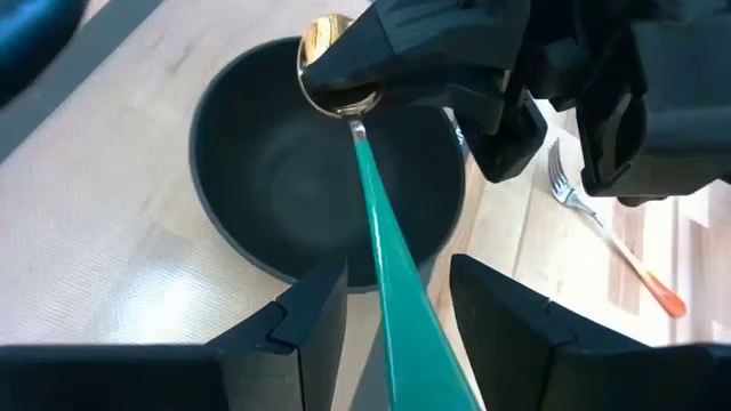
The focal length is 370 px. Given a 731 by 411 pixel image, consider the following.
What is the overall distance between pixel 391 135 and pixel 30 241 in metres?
0.223

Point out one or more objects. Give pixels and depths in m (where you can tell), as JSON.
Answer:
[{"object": "dark bowl", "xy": [246, 171], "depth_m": 0.229}, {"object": "spoon", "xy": [377, 230]}]

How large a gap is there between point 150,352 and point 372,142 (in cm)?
23.5

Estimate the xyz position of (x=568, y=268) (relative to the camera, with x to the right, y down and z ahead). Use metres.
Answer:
(0.176, 0.052, 0.322)

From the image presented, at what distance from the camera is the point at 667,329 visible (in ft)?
1.104

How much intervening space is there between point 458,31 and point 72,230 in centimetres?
23.4

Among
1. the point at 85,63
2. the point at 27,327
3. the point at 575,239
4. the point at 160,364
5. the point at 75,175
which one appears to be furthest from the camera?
the point at 575,239

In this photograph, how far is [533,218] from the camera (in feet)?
1.076

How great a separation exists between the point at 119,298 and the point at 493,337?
0.712 feet

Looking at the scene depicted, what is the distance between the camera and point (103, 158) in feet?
0.761

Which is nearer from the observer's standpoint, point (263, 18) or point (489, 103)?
point (489, 103)

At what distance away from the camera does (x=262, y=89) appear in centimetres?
21.9

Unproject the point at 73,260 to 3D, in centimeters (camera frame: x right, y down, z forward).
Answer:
(-16.9, 3.0, 21.0)

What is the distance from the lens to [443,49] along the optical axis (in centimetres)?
13.1

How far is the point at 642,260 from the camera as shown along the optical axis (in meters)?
0.355

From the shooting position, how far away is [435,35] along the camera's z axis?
0.126 meters

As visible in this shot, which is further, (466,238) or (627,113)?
(466,238)

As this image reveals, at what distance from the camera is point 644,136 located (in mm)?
109
